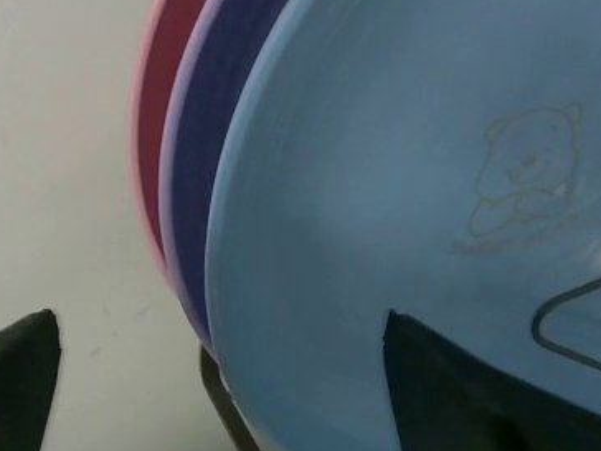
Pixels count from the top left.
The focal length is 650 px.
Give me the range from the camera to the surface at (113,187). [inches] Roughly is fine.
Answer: Roughly 14 in from the viewpoint.
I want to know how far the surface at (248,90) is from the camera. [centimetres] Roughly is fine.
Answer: It's roughly 12 cm from the lens.
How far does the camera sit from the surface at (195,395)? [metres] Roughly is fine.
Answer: I'd estimate 0.47 m.
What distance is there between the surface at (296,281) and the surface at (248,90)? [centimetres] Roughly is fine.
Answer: My estimate is 6 cm.
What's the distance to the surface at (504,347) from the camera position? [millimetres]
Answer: It's roughly 202 mm from the lens.
